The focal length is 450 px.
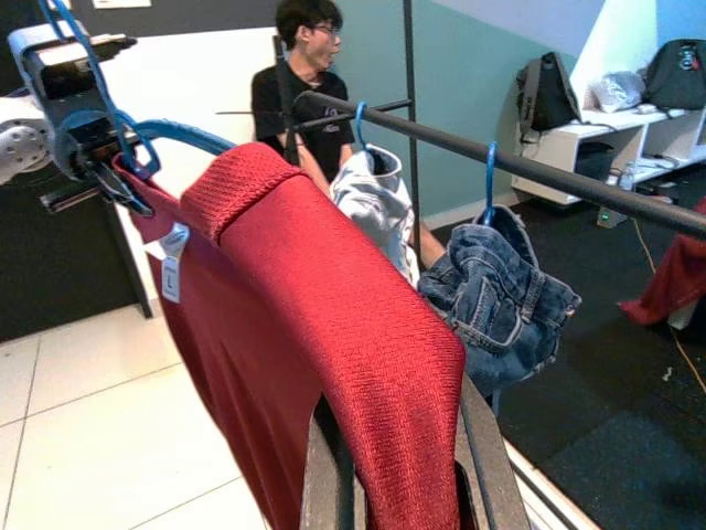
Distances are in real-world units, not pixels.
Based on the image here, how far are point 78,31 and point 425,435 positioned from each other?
0.39 metres

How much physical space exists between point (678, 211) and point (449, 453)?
0.32m

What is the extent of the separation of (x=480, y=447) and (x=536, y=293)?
0.39 meters

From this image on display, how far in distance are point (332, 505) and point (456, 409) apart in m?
0.02

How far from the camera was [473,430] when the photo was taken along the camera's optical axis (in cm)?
6.9

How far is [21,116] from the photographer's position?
369 mm

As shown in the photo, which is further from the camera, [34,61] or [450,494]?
[34,61]

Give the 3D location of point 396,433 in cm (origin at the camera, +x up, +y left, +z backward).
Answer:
(-2.6, -0.6, -6.7)

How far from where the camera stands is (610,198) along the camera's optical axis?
0.35 metres

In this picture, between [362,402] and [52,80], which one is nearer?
[362,402]

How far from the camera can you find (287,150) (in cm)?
86.9

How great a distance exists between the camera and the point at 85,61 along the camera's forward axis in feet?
1.10

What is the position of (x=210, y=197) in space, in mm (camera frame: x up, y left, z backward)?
(17, 38, -117)

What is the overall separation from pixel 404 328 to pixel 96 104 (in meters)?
0.37

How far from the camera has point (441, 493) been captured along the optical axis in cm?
6.5

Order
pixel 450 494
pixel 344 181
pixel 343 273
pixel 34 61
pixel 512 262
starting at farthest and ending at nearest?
pixel 344 181
pixel 512 262
pixel 34 61
pixel 343 273
pixel 450 494

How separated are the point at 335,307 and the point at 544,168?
0.35 metres

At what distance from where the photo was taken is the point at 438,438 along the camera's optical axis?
0.221 feet

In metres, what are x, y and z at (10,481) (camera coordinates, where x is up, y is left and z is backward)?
(-0.543, 0.844, -1.092)

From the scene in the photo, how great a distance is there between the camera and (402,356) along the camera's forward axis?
0.238ft

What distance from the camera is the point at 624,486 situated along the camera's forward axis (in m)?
0.99

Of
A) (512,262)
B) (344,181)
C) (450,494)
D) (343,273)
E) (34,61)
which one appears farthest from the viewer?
(344,181)

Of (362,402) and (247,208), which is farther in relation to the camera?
(247,208)
